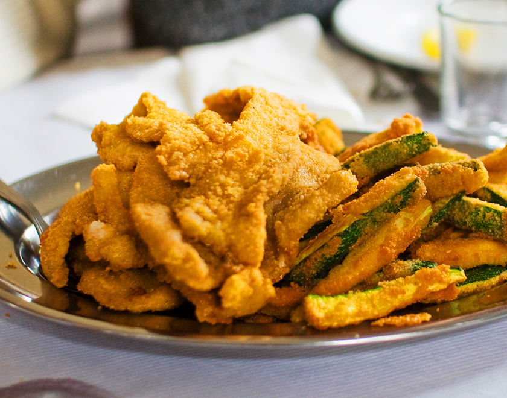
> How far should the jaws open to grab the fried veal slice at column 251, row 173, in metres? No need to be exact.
Approximately 0.09m.
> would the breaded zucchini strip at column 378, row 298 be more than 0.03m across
No.
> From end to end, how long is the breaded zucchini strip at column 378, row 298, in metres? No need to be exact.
Approximately 0.09m.
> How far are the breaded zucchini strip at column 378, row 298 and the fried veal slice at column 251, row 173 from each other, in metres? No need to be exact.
Approximately 0.10m.
